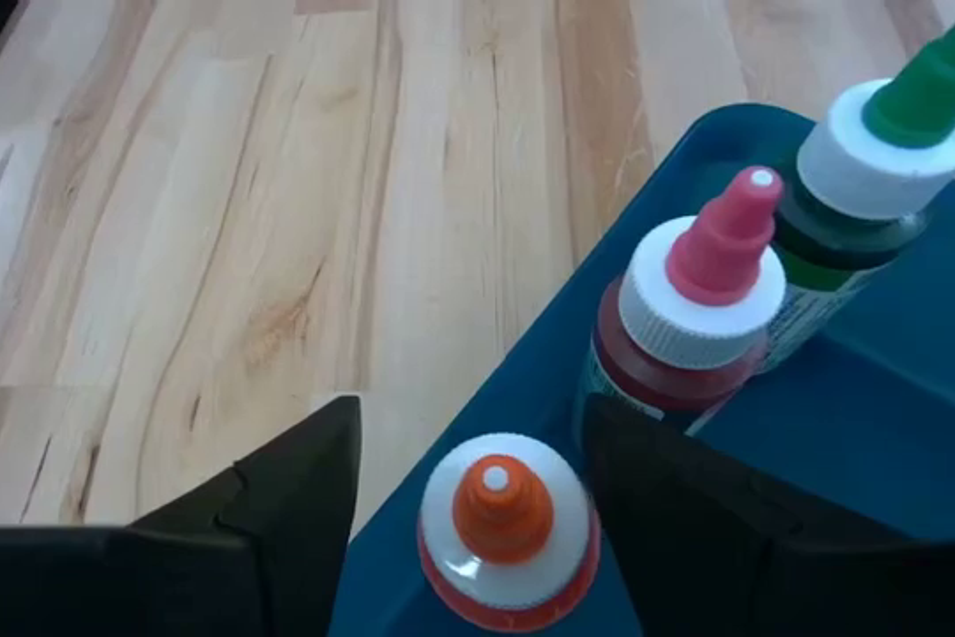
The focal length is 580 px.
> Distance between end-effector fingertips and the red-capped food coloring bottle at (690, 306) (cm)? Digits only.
4.4
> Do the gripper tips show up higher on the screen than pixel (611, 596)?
yes
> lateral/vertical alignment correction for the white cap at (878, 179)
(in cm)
right by 8.1 and up by 4.4
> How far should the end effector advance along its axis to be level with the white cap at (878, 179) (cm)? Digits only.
2.1
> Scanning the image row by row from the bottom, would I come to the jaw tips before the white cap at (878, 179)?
yes
